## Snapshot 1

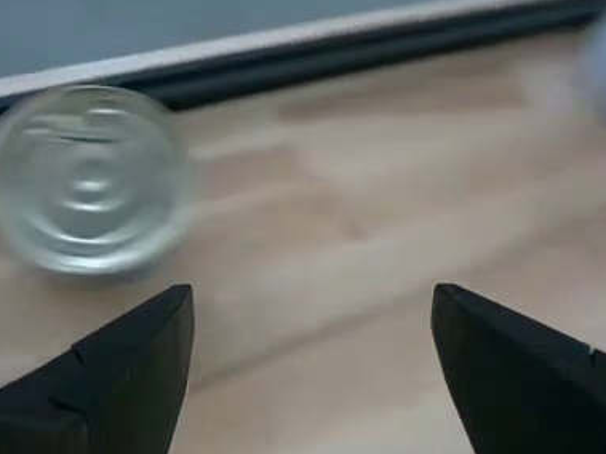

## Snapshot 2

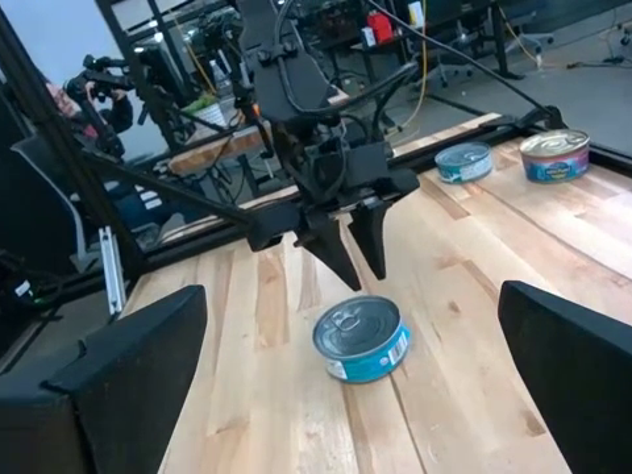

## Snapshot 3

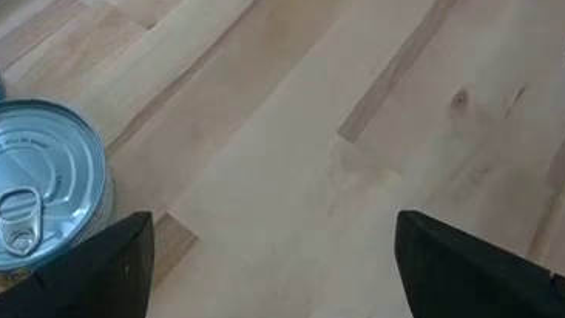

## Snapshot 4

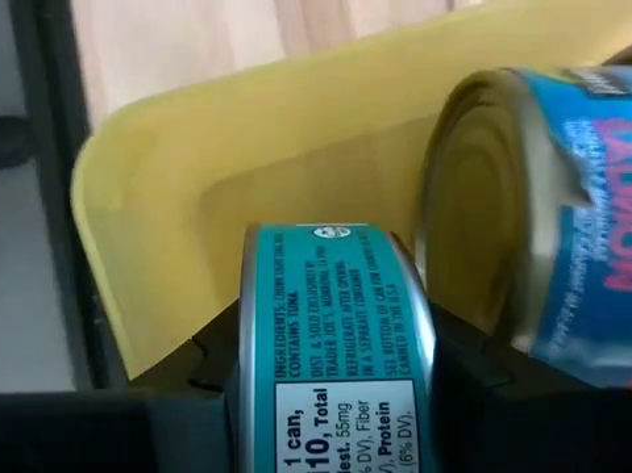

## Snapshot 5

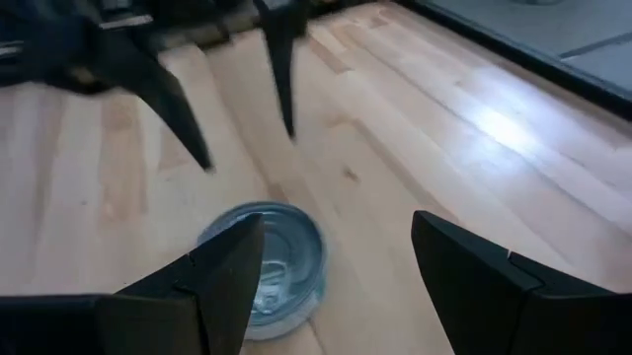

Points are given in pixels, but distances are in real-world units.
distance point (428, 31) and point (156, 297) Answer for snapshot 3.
About 23.6 cm apart.
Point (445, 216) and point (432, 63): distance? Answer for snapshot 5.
Looks like 24.9 cm.
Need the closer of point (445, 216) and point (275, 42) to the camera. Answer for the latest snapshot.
That would be point (275, 42).
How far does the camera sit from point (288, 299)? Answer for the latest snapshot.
It's about 18.5 cm away.
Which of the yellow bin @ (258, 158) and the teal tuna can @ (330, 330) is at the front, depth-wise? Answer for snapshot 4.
The closer one is the teal tuna can.
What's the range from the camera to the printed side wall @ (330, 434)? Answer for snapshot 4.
The depth is 6.3 cm.
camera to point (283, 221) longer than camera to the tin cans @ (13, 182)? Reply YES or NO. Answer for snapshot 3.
YES
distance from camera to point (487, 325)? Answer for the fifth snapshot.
Maybe 6.9 cm.
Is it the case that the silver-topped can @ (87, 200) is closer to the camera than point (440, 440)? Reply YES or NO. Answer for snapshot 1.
YES
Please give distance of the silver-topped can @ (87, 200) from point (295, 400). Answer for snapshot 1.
13.4 cm or so.
